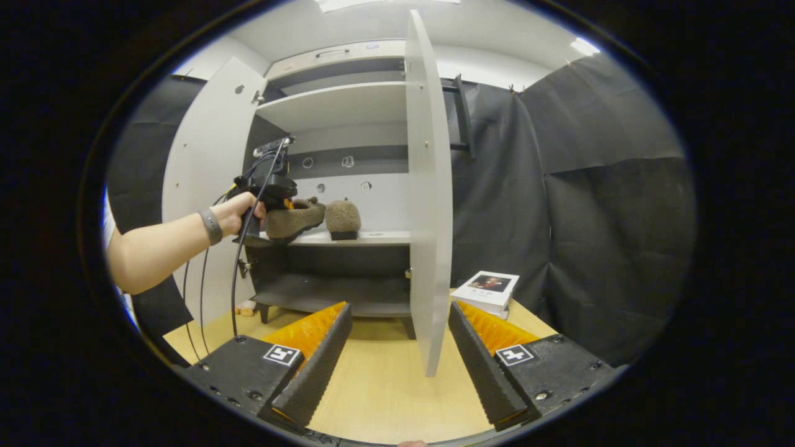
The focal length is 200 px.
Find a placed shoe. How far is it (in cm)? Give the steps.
Location: (343, 219)
Endpoints: (325, 223), (359, 217)
Apparent size = sqrt((359 - 325)^2 + (223 - 217)^2) = 35 px
Physical size ≈ 6.8 cm
Depth = focal length * physical size / apparent size = 200 * 6.8 / 35 = 38.9 cm
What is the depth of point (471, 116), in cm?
85.2
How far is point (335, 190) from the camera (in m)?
0.690
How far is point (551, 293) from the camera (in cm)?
85.6
